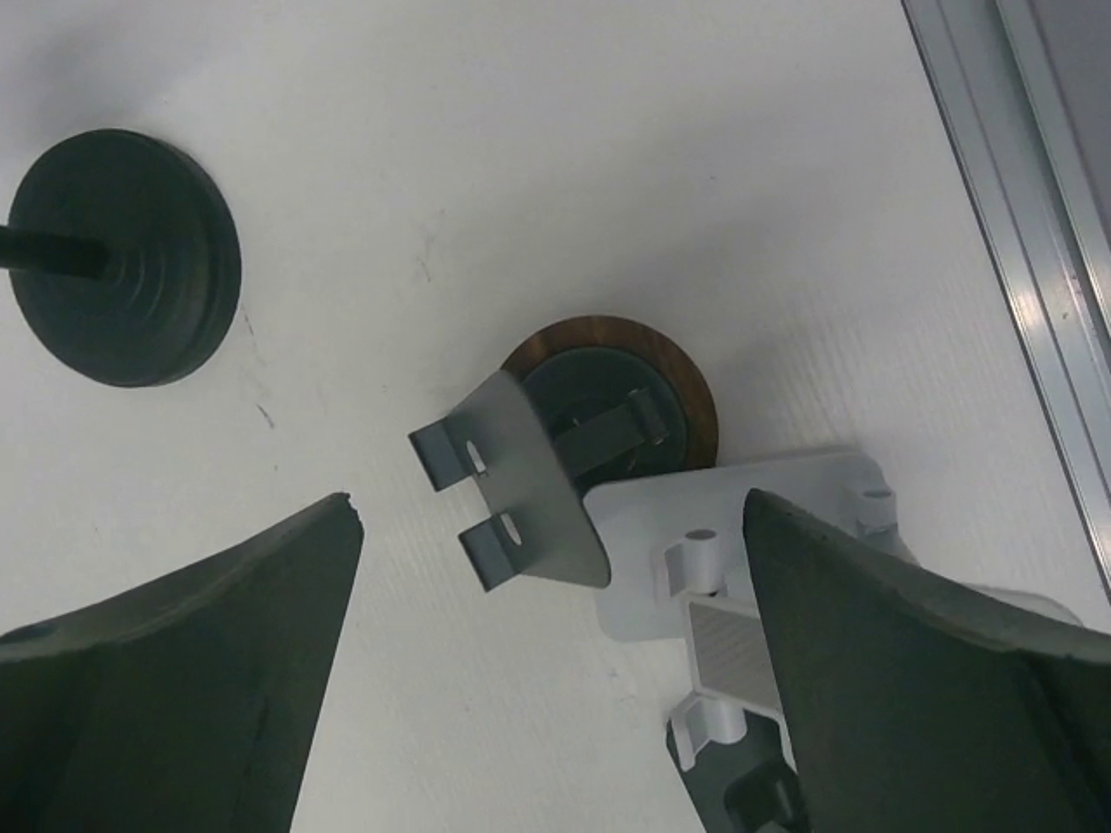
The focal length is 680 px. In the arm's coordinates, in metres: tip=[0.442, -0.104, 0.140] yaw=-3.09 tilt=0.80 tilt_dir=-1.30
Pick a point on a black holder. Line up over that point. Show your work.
Black holder: at (117, 242)
Going straight down, the gripper lands at: (577, 480)
Offset right in the picture ~ -0.216 m
Offset up in the picture ~ 0.081 m
Picture right, in the arm's axes = (cos(yaw), sin(yaw)) = (cos(-3.09), sin(-3.09)) = (-0.999, -0.052)
Picture up, in the arm's axes = (-sin(yaw), cos(yaw)) = (0.052, -0.999)
Move = offset right * picture right + offset up * picture up = -0.216 * (-0.999, -0.052) + 0.081 * (0.052, -0.999) = (0.220, -0.070) m
New position = tip + move = (0.442, -0.104) + (0.220, -0.070) = (0.662, -0.174) m
Distance to move = sqrt(0.220**2 + (-0.070)**2) = 0.231 m
Lined up before moving (within 0.02 m)? 0.231 >= 0.02, so no
